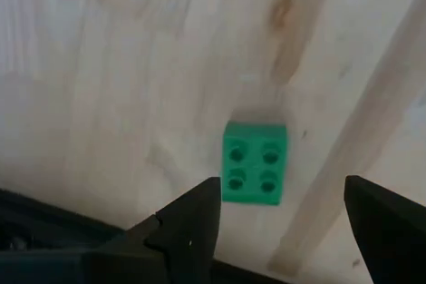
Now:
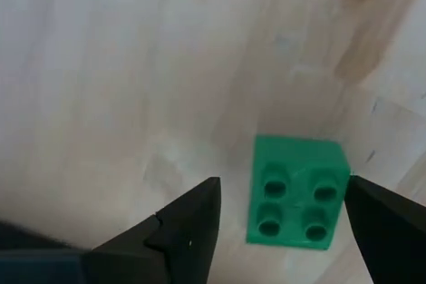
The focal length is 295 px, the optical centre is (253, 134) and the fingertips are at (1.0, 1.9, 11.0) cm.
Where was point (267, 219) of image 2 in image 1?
[234, 177]
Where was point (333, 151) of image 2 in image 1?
[277, 130]
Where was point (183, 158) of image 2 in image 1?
[173, 145]
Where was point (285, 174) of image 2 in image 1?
[244, 147]
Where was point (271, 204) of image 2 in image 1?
[237, 169]
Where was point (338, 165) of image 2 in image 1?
[281, 140]
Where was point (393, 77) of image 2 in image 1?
[310, 76]
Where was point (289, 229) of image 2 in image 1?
[250, 184]
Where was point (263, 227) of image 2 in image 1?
[231, 183]
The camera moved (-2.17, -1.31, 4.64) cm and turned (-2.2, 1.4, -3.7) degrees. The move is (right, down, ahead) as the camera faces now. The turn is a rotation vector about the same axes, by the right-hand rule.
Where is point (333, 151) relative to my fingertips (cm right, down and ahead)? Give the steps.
Match in image 1: (277, 130)
Lens distortion: small
Corrected for the turn = (277, 130) rotated by (2.2, -1.4, 3.7) degrees = (270, 120)
Parallax in x = 270 - 333 = -63 px
Pixels from centre = 270 - 253 = 17 px
Depth = (focal length * move right - pixels from centre * move ahead) / parallax = (295 * (-2.17) - 17 * 4.64) / (-63) = (-640.15 - 78.88) / (-63) = -719.03 / (-63) = 11.4 cm
Right of the camera = (x - centre x) * depth / focal length = (333 - 253) * 11.4 / 295 = 3.1 cm
Down from the camera = (y - centre y) * depth / focal length = (151 - 134) * 11.4 / 295 = 0.7 cm
Offset = (right, down, depth) - fingertips = (3.1, 0.7, 11.4) - (1.0, 1.9, 11.0) = (2.1, -1.2, 0.4) cm
If I closed now, would that point be between the fingertips? maybe
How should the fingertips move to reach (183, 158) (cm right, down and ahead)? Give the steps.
Match in image 1: (173, 145)
Lens distortion: small
Corrected for the turn = (173, 145) rotated by (2.2, -1.4, 3.7) degrees = (165, 128)
Parallax in y = 128 - 158 = -30 px
Pixels from centre = 128 - 134 = -6 px
Depth = (focal length * move down - pixels from centre * move ahead) / parallax = (295 * (-1.31) - (-6) * 4.64) / (-30) = (-386.45 - (-27.84)) / (-30) = -358.61 / (-30) = 12.0 cm
Right of the camera = (x - centre x) * depth / focal length = (183 - 253) * 12.0 / 295 = -2.8 cm
Down from the camera = (y - centre y) * depth / focal length = (158 - 134) * 12.0 / 295 = 1.0 cm
Offset = (right, down, depth) - fingertips = (-2.8, 1.0, 12.0) - (1.0, 1.9, 11.0) = (-3.8, -0.9, 1.0) cm
If I closed now, would that point be between the fingertips? maybe
